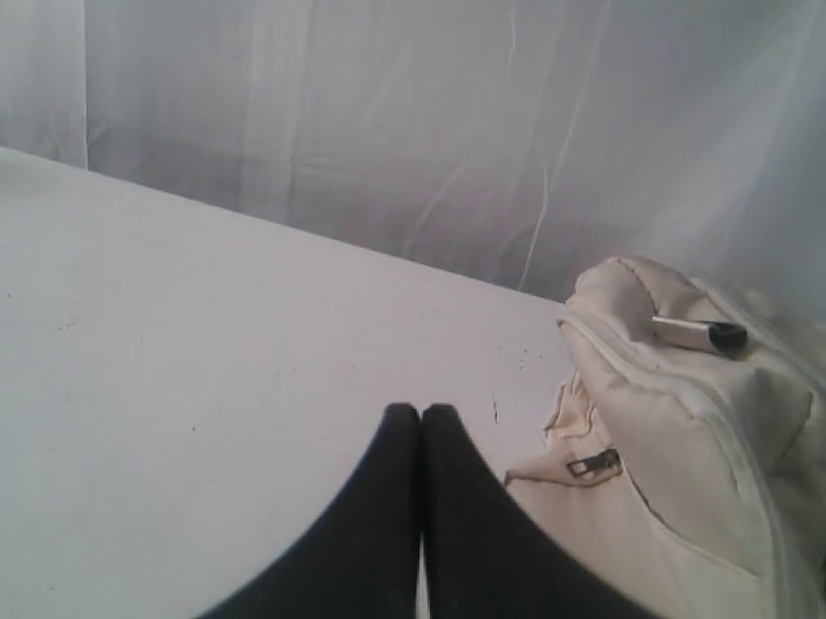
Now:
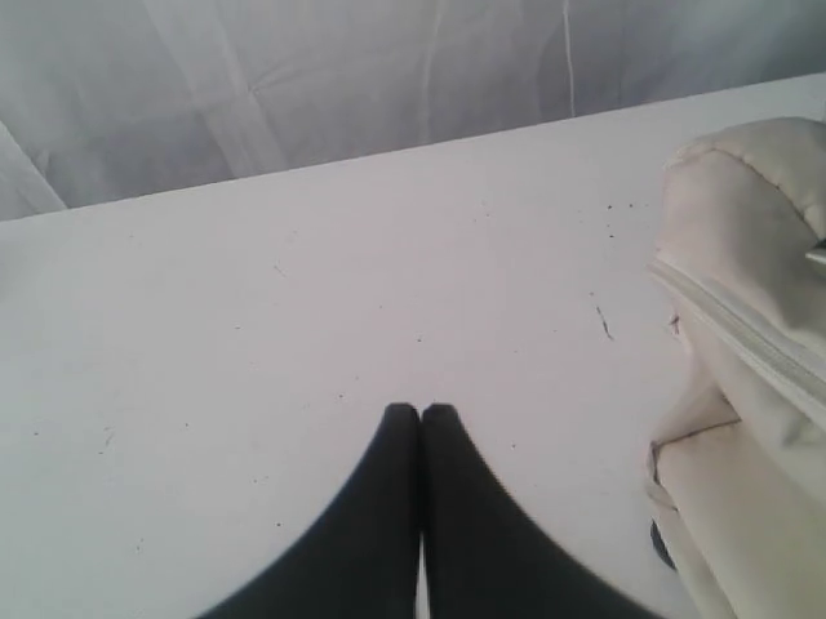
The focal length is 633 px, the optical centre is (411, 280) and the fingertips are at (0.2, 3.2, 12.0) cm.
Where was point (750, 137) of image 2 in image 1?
[643, 262]
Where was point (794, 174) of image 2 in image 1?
[659, 289]
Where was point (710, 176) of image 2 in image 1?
[613, 273]
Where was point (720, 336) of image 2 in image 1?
[590, 339]
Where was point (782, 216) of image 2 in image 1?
[646, 305]
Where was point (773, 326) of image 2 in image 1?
[623, 339]
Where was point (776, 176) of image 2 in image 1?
[650, 285]
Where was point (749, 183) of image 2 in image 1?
[633, 285]
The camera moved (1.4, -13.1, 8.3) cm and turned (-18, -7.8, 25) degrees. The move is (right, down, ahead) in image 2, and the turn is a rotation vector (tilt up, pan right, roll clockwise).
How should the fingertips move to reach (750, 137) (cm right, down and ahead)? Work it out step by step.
Same point in image 1: (643, 262)
Lens distortion: small
With the camera's turn undone = (643, 262) rotated by (18, 7.8, -25) degrees = (689, -84)
Shift in y = -84 - 137 = -221 px
Pixels from centre = -84 - 280 = -364 px
Depth = (focal length * move down - pixels from centre * move ahead) / shift = (633 * (-13.1) - (-364) * 8.3) / (-221) = (-8292.3 - (-3021.2)) / (-221) = -5271.1 / (-221) = 23.9 cm
Right of the camera ~ 12.7 cm
Down from the camera ~ -5.3 cm
From the fingertips = (right, down, depth) - fingertips = (12.7, -5.3, 23.9) - (0.2, 3.2, 12.0) = (12.5, -8.5, 11.9) cm
Between the fingers? no
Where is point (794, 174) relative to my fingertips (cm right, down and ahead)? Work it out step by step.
Same point in image 1: (659, 289)
Lens distortion: small
With the camera's turn undone = (659, 289) rotated by (18, 7.8, -25) degrees = (717, -61)
Shift in y = -61 - 174 = -235 px
Pixels from centre = -61 - 280 = -341 px
Depth = (focal length * move down - pixels from centre * move ahead) / shift = (633 * (-13.1) - (-341) * 8.3) / (-235) = (-8292.3 - (-2830.3)) / (-235) = -5462 / (-235) = 23.2 cm
Right of the camera ~ 13.8 cm
Down from the camera ~ -3.8 cm
From the fingertips = (right, down, depth) - fingertips = (13.8, -3.8, 23.2) - (0.2, 3.2, 12.0) = (13.6, -7.0, 11.2) cm
Between the fingers? no
